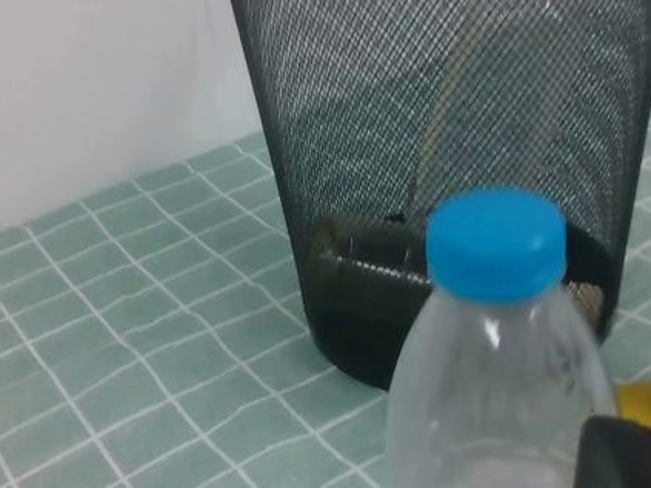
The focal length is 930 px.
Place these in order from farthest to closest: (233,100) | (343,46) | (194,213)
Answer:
(233,100)
(194,213)
(343,46)

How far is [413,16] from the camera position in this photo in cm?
40.1

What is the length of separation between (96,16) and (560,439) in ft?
1.845

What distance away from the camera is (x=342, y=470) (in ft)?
1.480

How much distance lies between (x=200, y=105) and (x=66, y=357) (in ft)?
0.921

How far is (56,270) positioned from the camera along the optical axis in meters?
0.650

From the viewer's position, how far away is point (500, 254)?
0.204m

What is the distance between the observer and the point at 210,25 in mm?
742

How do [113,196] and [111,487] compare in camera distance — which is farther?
[113,196]

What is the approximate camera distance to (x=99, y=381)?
537 mm

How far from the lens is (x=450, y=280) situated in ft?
0.693

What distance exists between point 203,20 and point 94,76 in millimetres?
97

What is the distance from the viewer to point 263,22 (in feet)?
1.387

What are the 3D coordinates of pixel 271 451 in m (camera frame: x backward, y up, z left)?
(-0.468, -0.106, 0.027)

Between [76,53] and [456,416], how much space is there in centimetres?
55.0

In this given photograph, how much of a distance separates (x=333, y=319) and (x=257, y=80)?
0.449 feet

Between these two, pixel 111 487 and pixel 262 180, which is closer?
pixel 111 487

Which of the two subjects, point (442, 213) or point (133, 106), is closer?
point (442, 213)

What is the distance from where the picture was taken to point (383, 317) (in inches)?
19.10

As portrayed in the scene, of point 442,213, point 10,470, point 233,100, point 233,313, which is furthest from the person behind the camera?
point 233,100

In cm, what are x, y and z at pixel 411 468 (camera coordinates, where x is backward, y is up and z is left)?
(-23.2, -5.6, -2.2)

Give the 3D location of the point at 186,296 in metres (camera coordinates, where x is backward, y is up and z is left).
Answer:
(-0.599, -0.034, 0.090)

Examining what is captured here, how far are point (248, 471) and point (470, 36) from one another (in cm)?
23.2
